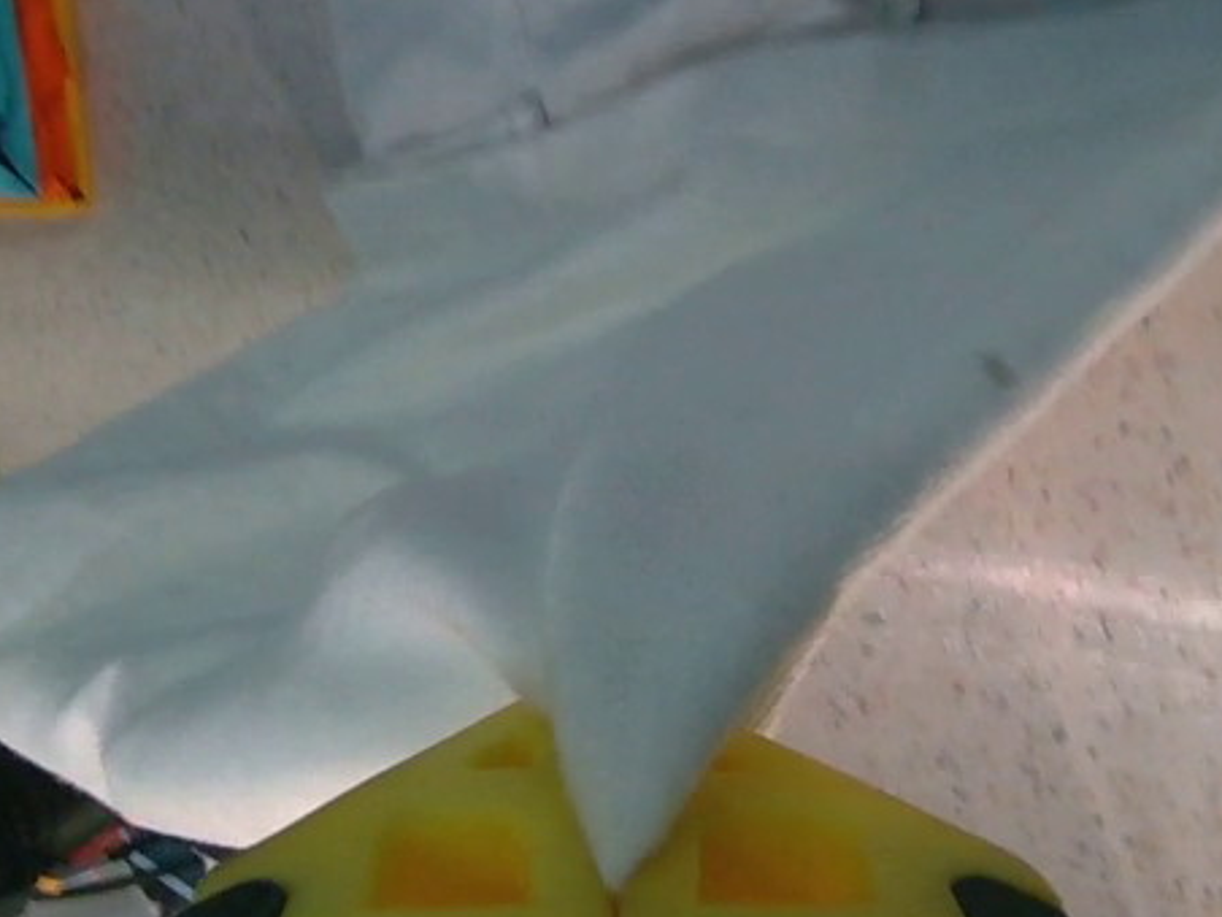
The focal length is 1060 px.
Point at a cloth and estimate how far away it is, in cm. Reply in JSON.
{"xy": [847, 190], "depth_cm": 22.3}
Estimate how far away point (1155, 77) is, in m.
0.195
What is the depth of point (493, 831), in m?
0.071
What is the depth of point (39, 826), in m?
0.445
